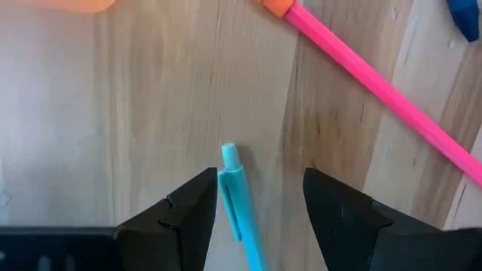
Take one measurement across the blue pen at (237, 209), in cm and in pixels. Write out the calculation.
Real span ≈ 1.3 cm
Edge pixels: (227, 212), (252, 205)
Span in pixels = √((252 − 227)² + (212 − 205)²) = 26 px
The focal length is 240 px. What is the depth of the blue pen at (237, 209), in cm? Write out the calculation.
Depth = focal length × real span / span in pixels = 240 × 1.3 / 26 = 12.0 cm
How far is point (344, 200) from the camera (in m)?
0.074
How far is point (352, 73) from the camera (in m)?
0.102
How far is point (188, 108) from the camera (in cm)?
11.0
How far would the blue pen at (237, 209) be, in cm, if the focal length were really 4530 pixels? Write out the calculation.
Depth = focal length × real span / span in pixels = 4530 × 1.3 / 26 = 226.5 cm
